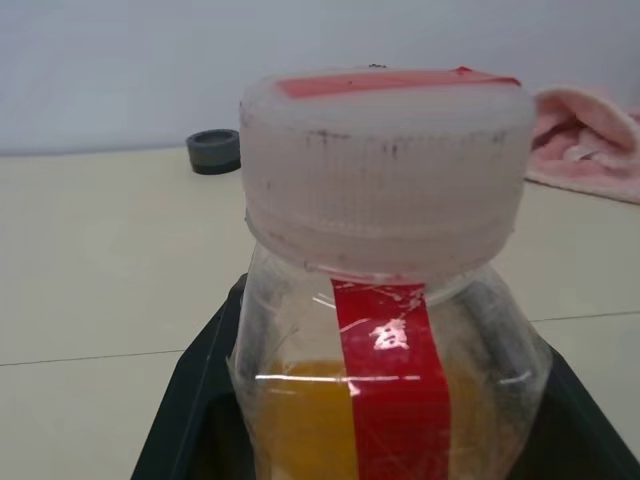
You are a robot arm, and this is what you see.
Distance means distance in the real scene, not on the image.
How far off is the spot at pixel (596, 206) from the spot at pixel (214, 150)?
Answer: 15.3 in.
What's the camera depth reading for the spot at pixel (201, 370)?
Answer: 2.6 in.
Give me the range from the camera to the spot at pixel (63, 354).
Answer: 9.1 in.
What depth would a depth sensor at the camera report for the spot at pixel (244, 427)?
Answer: 2.5 in.
